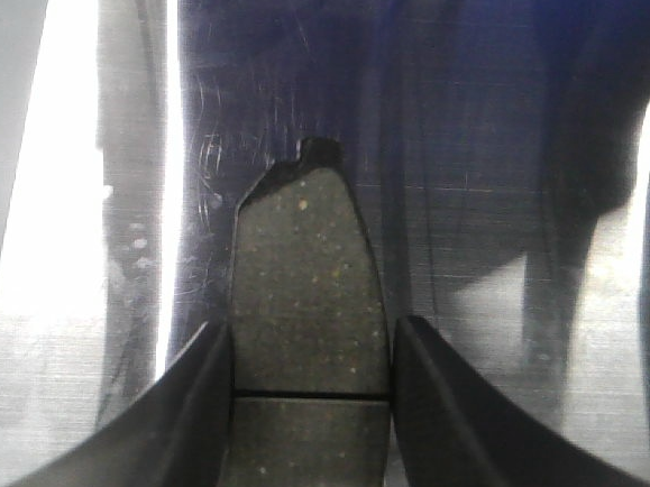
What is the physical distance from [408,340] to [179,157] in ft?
0.61

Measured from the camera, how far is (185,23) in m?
0.28

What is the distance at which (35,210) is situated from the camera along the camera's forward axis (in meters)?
0.25

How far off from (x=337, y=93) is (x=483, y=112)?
7.5 centimetres

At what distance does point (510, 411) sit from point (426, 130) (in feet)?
0.69

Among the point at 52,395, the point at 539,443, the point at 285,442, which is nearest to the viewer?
the point at 539,443

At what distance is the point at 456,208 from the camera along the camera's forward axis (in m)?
0.27

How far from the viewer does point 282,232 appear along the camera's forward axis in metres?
0.12

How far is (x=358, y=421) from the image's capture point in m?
0.11

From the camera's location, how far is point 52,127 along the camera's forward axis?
0.869 ft

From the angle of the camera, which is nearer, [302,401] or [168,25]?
[302,401]

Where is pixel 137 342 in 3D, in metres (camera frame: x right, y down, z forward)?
(-0.081, 0.043, 0.241)

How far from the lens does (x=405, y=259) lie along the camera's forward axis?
0.26 meters

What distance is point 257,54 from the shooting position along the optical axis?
0.28 meters

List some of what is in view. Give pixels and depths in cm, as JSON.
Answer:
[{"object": "shiny steel table", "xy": [473, 141], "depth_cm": 27.7}]

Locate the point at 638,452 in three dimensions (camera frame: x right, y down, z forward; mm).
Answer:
(133, 89, 244)

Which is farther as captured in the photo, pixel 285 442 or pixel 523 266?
pixel 523 266

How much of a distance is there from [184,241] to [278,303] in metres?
0.14
